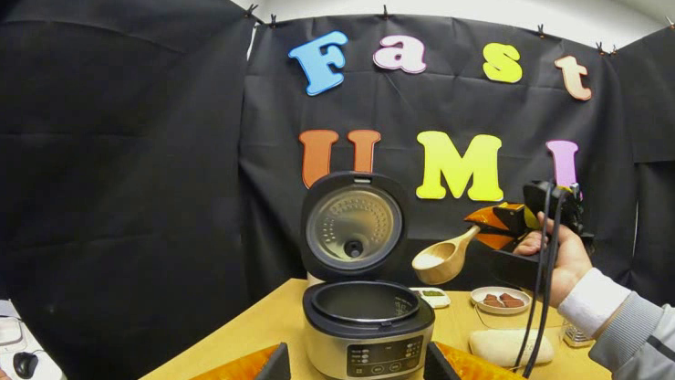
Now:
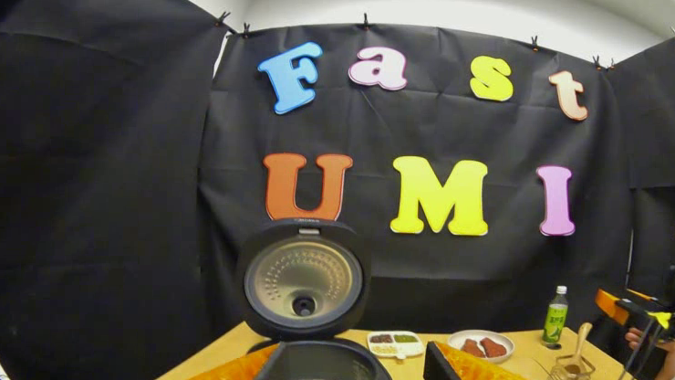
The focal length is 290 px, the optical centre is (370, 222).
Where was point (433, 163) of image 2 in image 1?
[453, 137]
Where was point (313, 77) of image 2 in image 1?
[341, 62]
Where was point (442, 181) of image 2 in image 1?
[461, 153]
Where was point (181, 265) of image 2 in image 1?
[222, 234]
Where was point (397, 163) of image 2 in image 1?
[420, 137]
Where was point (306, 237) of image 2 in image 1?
[359, 185]
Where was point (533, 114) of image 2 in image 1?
[541, 95]
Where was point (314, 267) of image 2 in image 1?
[363, 213]
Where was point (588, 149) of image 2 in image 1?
[593, 126]
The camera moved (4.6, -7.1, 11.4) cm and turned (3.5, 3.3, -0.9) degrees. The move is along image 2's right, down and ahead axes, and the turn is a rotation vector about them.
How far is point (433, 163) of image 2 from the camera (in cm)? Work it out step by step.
Match in image 1: (453, 137)
Lens distortion: too large to triangulate
Estimated depth ≈ 101.1 cm
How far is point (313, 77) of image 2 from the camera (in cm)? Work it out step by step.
Match in image 1: (341, 62)
Lens distortion: too large to triangulate
Estimated depth ≈ 100.1 cm
